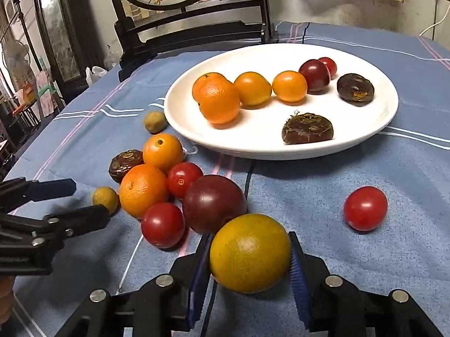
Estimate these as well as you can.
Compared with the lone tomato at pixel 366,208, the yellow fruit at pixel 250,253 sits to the left in the photo.
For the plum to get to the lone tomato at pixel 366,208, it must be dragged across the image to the right.
